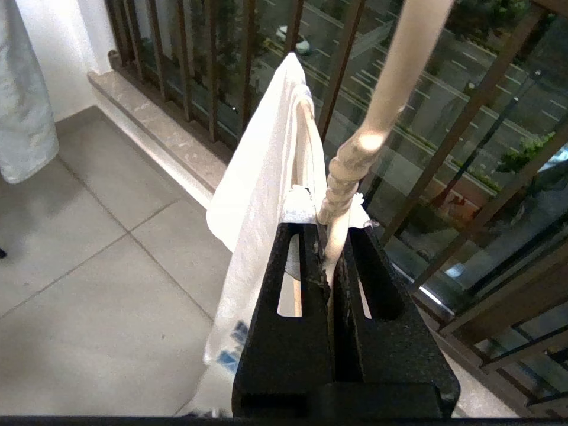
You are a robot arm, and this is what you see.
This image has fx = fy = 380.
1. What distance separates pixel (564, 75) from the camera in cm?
49.5 cm
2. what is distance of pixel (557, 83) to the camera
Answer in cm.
50.6 cm
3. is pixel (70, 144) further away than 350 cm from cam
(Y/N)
N
